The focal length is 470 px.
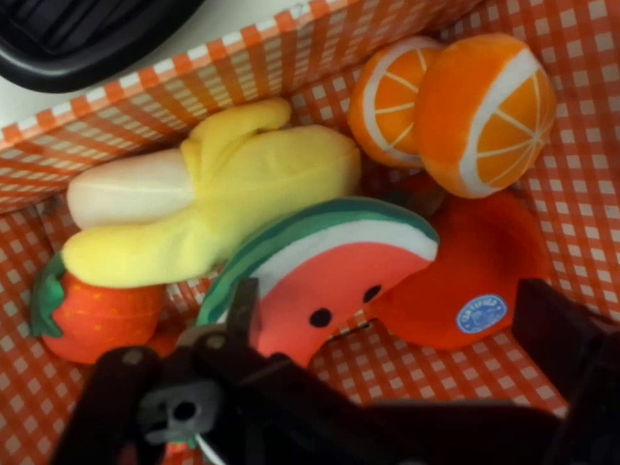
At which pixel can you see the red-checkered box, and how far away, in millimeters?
(582, 129), 182 millimeters

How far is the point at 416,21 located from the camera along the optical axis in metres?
0.188

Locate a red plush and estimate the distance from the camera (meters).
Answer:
(459, 278), 0.184 meters

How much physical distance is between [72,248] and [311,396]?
0.129 metres

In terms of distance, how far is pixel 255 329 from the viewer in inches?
5.58

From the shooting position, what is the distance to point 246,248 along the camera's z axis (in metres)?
0.172

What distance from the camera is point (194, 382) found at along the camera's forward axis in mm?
111

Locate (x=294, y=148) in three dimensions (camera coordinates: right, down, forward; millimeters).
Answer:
(-7, -36, 200)

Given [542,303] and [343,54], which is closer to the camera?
[542,303]

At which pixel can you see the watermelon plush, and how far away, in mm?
(330, 271), 163 mm

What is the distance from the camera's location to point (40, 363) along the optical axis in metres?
0.200

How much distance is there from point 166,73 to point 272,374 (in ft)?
0.299

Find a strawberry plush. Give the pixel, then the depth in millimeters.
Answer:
[104, 316], 188 millimeters

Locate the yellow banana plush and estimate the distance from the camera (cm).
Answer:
[266,174], 19.1 cm

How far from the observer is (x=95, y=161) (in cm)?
19.1

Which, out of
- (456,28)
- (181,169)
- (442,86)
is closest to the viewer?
(442,86)

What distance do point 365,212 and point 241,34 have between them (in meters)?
0.069

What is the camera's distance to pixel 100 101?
135mm

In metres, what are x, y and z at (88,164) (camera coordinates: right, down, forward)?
(-0.091, -0.028, 0.191)

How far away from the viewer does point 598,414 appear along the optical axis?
8.6cm

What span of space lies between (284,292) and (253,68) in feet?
0.250

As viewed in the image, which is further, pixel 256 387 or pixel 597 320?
pixel 597 320
